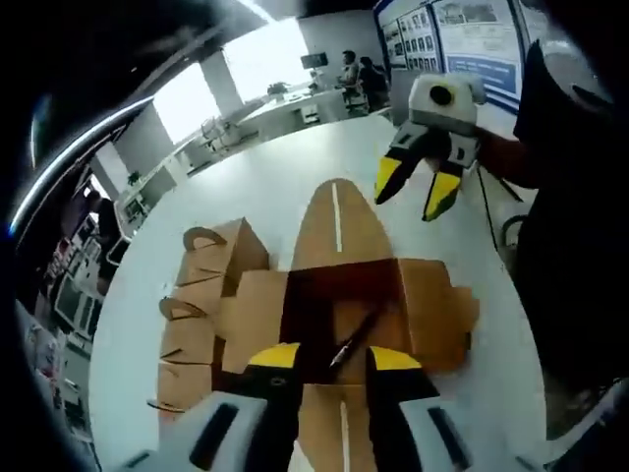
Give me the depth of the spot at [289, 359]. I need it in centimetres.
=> 9.1 cm
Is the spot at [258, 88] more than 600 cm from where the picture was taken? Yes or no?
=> no
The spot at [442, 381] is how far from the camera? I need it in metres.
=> 0.159 m
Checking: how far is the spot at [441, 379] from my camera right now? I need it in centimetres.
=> 16.1 cm
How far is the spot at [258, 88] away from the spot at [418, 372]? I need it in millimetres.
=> 4536 mm
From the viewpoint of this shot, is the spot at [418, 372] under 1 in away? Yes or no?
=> no
